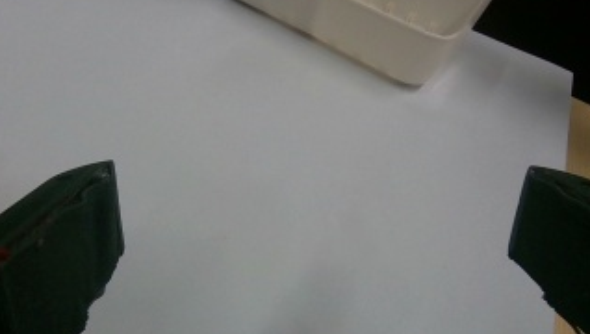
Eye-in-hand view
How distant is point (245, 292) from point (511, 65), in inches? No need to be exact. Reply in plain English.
Measured point to point, point (511, 65) and point (245, 292) are 16 inches apart.
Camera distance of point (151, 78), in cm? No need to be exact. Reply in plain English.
The distance between the lens and point (151, 78) is 27 centimeters.
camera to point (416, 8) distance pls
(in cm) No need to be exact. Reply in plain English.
In camera coordinates, point (416, 8) has a depth of 42 centimeters.
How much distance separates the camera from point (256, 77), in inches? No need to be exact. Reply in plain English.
In this image, the depth of point (256, 77) is roughly 12 inches.
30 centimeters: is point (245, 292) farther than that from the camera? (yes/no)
No
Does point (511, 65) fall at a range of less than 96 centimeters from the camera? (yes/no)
Yes
